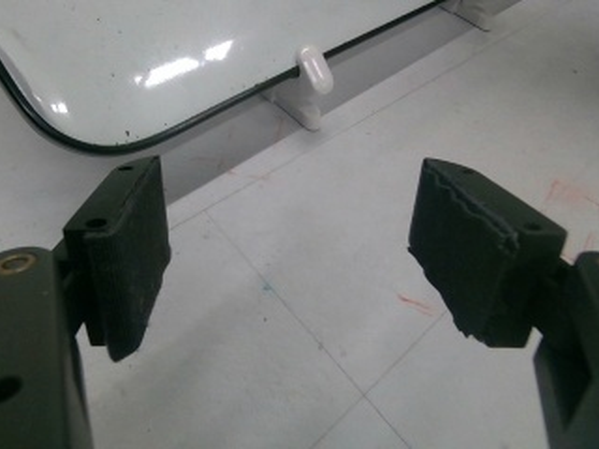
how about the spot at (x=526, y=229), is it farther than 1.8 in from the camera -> yes
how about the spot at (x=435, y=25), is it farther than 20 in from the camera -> no
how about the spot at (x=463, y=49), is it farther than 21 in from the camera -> no
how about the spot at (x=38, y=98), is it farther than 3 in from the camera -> yes
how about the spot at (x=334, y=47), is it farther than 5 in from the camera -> yes
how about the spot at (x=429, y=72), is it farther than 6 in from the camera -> yes
